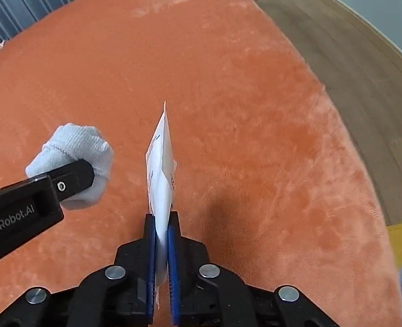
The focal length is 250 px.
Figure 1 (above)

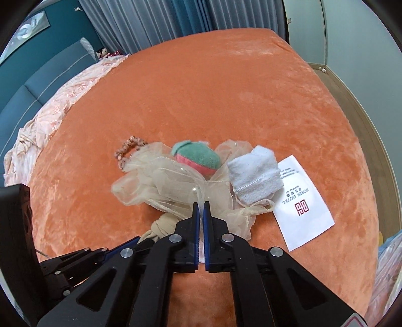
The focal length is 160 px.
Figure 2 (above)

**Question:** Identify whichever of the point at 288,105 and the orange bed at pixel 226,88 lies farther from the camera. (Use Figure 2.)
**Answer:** the orange bed at pixel 226,88

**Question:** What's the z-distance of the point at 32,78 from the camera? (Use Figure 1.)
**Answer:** About 563 mm from the camera.

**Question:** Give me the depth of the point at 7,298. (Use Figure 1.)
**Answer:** Its depth is about 206 mm.

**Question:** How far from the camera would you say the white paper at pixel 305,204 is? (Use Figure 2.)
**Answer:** It's roughly 155 mm from the lens.

